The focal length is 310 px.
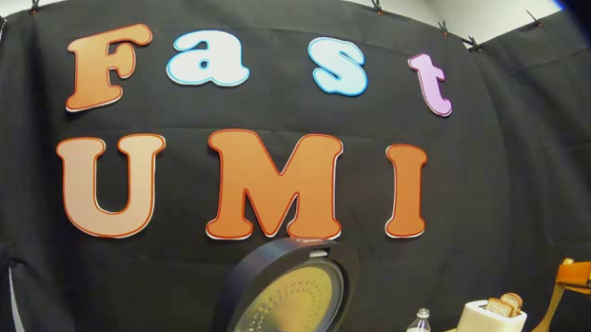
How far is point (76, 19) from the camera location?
73.0cm

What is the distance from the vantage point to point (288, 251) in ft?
1.052

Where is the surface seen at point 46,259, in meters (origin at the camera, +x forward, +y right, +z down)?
(0.632, -0.719, 0.304)

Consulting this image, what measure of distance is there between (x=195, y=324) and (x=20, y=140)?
83.1 centimetres

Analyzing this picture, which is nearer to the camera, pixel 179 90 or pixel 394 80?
pixel 179 90

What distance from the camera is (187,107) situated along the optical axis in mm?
774

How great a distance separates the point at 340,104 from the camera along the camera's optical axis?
0.902 m

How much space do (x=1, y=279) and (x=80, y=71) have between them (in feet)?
2.538

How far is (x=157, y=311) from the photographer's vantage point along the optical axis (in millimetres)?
683

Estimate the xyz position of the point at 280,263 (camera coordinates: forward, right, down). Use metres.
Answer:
(0.314, -0.012, 0.118)

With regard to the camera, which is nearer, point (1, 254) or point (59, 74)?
point (1, 254)

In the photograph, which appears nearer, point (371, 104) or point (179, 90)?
point (179, 90)

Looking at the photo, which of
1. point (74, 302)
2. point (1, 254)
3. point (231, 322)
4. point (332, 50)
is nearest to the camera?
point (231, 322)

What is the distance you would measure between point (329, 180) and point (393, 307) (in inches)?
20.08

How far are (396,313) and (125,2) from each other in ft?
4.810

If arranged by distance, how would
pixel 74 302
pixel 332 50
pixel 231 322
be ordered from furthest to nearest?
1. pixel 332 50
2. pixel 74 302
3. pixel 231 322

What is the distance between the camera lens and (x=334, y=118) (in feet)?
2.904

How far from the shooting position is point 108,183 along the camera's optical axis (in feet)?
2.261

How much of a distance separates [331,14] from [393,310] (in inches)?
44.47

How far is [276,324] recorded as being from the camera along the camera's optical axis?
1.184ft

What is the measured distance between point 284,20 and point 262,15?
0.238ft

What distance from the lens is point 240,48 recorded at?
0.861 meters

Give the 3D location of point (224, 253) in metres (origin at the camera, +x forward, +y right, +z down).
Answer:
(0.737, -0.177, 0.255)
